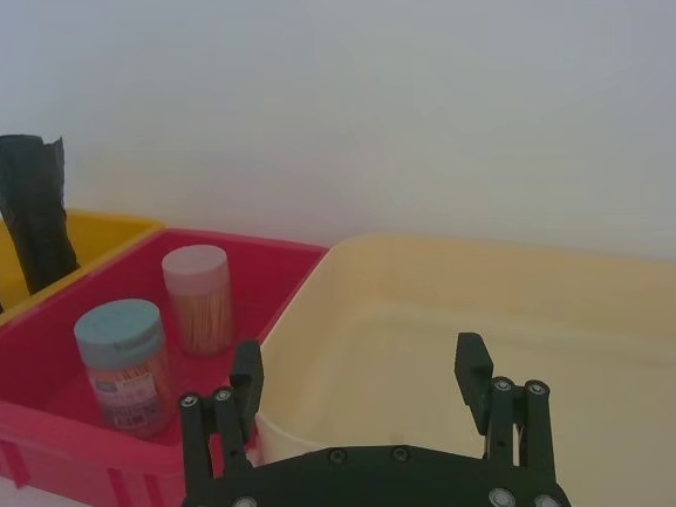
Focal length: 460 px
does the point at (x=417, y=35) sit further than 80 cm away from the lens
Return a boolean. False
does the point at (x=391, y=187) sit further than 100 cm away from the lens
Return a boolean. False
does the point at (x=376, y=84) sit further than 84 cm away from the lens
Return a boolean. False
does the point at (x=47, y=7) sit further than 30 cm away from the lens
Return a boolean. True
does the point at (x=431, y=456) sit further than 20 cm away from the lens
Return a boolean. False
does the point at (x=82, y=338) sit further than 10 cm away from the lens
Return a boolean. True
